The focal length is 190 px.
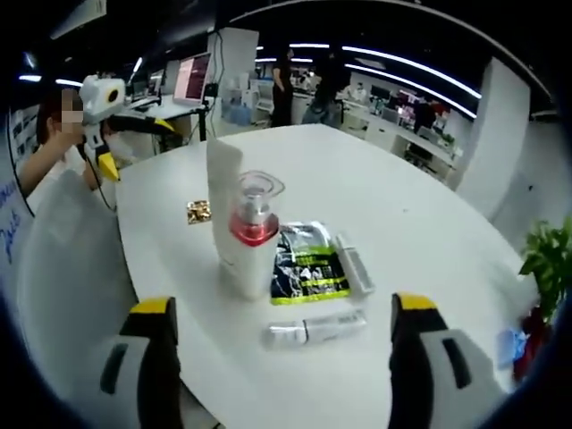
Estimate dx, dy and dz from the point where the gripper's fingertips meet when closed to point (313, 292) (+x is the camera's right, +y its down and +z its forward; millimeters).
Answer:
(30, 56, 118)

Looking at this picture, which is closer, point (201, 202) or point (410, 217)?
point (201, 202)

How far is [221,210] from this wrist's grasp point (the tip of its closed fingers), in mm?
109

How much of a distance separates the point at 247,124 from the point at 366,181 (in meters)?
3.29

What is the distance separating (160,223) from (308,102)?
2820mm

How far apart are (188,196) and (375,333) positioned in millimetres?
438

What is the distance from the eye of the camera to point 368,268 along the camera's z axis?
29.0 centimetres

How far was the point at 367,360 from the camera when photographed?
0.17m

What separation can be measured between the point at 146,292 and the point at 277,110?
2.94 metres

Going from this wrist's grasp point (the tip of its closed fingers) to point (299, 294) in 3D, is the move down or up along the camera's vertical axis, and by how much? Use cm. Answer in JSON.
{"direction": "down", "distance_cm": 5.6}

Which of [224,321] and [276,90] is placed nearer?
[224,321]

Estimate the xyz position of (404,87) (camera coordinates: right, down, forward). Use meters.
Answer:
(3.121, -3.288, 3.276)

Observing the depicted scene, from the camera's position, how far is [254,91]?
3.01m

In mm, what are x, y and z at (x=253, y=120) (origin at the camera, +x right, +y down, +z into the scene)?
(-593, -1804, 3271)

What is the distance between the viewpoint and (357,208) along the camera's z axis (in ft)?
1.38

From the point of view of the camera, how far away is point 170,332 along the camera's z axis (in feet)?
0.21

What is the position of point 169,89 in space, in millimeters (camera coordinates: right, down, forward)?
(-2684, -2900, 3055)

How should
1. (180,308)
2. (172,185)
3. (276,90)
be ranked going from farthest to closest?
(276,90) → (172,185) → (180,308)

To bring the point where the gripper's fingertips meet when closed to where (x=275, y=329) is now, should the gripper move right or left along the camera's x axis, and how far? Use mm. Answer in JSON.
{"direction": "left", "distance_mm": 21}

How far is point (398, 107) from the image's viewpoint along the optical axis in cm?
343.1

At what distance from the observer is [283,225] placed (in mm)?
344

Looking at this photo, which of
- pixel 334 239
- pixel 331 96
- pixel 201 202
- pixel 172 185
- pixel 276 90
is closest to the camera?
pixel 334 239

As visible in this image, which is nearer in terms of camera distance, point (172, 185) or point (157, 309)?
point (157, 309)

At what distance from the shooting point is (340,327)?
0.591ft

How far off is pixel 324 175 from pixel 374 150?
0.51 m

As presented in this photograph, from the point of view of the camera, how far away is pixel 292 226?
0.34 m

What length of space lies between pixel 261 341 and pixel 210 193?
7.16 inches
